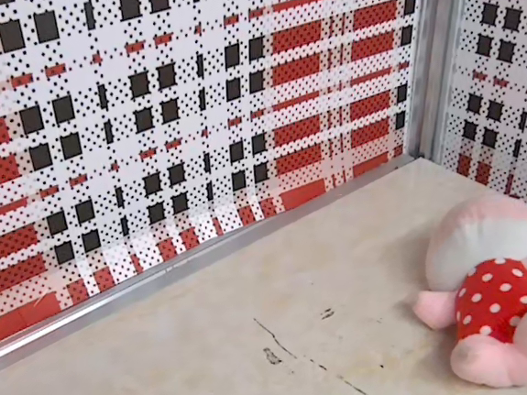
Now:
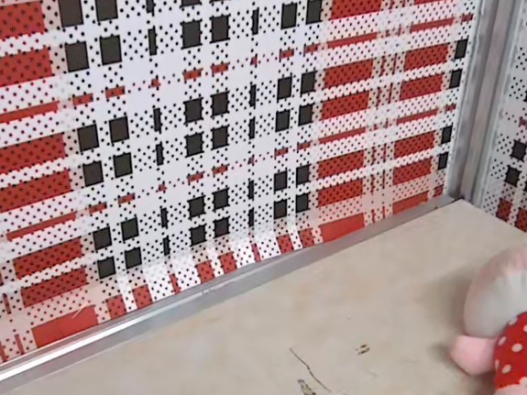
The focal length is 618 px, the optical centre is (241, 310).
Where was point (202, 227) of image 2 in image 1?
[160, 204]
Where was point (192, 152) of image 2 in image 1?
[142, 128]
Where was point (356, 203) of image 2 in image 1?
[315, 169]
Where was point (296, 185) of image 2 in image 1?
[253, 155]
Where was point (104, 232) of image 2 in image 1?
[58, 216]
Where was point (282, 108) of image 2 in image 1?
[232, 76]
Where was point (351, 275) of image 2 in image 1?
[313, 241]
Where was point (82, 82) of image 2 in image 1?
[19, 62]
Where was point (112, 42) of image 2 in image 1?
[47, 18]
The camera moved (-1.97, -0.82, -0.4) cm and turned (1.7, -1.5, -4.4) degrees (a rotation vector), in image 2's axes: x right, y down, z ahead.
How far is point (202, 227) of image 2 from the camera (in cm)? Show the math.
In image 1: (160, 204)
Lens distortion: small, but non-square pixels can throw off triangulation
Depth ≈ 68.0 cm
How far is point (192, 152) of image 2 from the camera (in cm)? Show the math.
In image 1: (142, 128)
Lens distortion: small, but non-square pixels can throw off triangulation
Depth ≈ 62.4 cm
